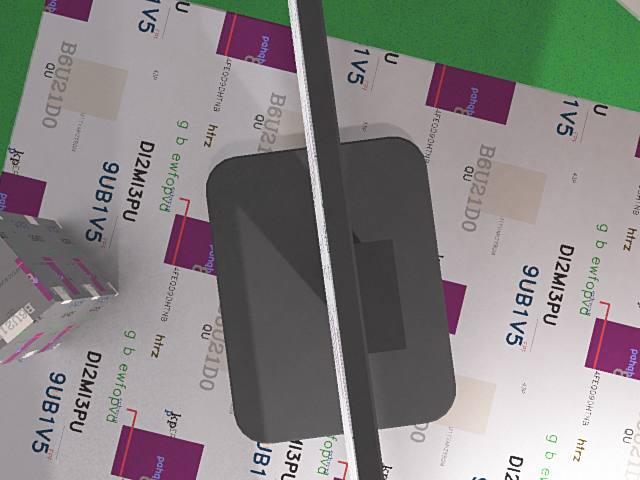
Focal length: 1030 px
### how far the spot at pixel (x=578, y=258) from the monitor located at (x=291, y=283)
A) 0.361m
B) 0.222m
B) 0.222m

### Find the depth of the monitor located at (x=291, y=283).
A) 0.780m
B) 1.560m
C) 0.390m
D) 0.195m
A) 0.780m

### Kindly provide the distance between the spot at pixel (x=528, y=151) and the spot at pixel (x=144, y=419).
A) 0.770m
B) 1.645m
C) 0.168m
D) 0.360m
D) 0.360m

### depth of the spot at pixel (x=274, y=317)
A) 1.359m
B) 0.780m
C) 0.447m
D) 0.257m
B) 0.780m

### Distance of the spot at pixel (x=442, y=178) from the lens?
A) 1.455m
B) 2.668m
C) 0.793m
C) 0.793m

### How far off is the spot at pixel (x=318, y=403) from the spot at pixel (x=442, y=178)?
A) 0.458m
B) 0.197m
C) 0.300m
B) 0.197m

### If I'm looking through this camera, how far away is the spot at pixel (x=318, y=403)?
A) 0.778m
B) 1.523m
A) 0.778m

### More than 1m between the camera and the spot at pixel (x=578, y=258)?
A) Yes
B) No
B) No

